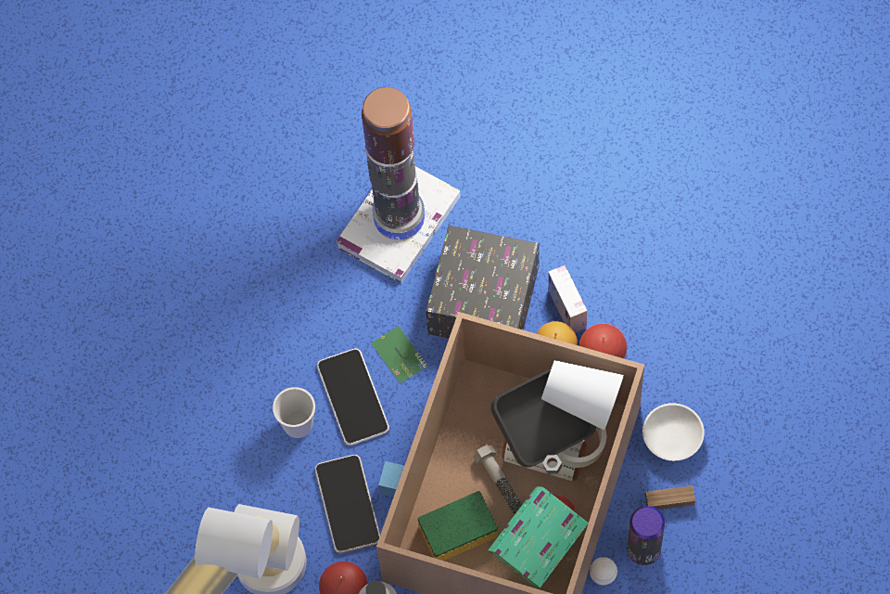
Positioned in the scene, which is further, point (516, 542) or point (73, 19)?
point (73, 19)

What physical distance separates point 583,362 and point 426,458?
0.952 feet

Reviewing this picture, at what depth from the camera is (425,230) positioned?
4.148 metres

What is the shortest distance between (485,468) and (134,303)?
2.106ft

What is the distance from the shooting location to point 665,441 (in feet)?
13.140

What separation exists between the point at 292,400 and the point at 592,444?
18.95 inches

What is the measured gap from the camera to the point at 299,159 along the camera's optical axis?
13.895 ft

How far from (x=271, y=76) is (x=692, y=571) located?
1.116 metres

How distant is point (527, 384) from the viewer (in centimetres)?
391.5

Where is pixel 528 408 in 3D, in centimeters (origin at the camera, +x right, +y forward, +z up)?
(13.0, 390.9, -17.3)

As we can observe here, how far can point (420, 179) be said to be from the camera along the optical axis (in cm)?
418.6

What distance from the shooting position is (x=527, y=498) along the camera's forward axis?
389.2 centimetres

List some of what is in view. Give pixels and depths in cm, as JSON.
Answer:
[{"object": "phone", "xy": [348, 504], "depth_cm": 397.5}]

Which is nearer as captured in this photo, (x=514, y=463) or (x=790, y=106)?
(x=514, y=463)

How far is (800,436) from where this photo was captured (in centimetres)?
400.5

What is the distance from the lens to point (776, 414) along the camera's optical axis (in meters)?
4.022

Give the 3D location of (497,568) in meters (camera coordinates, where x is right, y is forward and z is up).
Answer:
(0.081, 3.930, -0.421)

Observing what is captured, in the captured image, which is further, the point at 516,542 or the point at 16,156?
the point at 16,156
